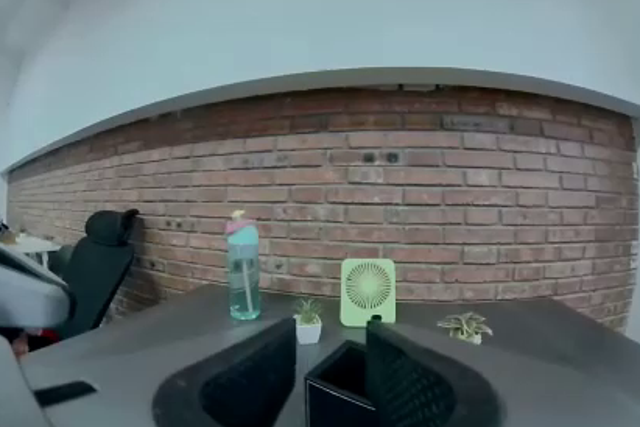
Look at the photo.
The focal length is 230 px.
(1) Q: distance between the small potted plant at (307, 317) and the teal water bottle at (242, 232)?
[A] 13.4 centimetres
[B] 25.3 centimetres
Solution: B
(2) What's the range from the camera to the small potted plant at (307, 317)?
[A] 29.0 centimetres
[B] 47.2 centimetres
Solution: B
